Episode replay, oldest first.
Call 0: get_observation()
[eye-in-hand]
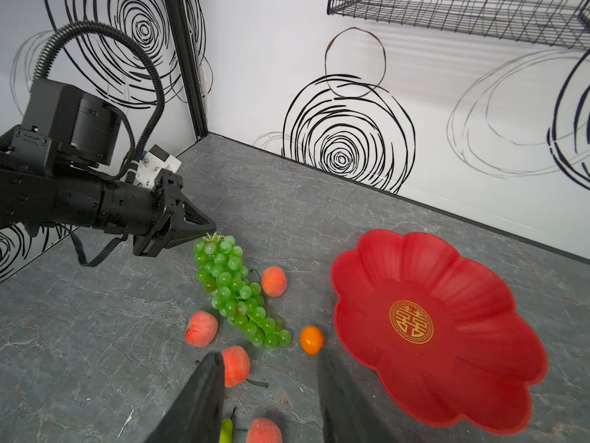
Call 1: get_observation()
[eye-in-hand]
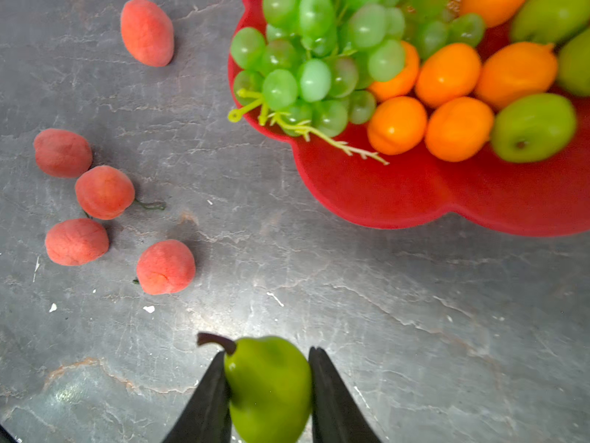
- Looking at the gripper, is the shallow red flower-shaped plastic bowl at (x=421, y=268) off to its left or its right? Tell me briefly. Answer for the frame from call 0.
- My answer: right.
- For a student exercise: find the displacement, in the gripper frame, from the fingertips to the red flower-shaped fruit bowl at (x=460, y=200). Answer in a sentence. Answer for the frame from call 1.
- It needs 97 millimeters to the right, 40 millimeters up and 52 millimeters forward.
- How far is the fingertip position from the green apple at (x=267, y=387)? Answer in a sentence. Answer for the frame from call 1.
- The green apple at (x=267, y=387) is 22 millimeters away.
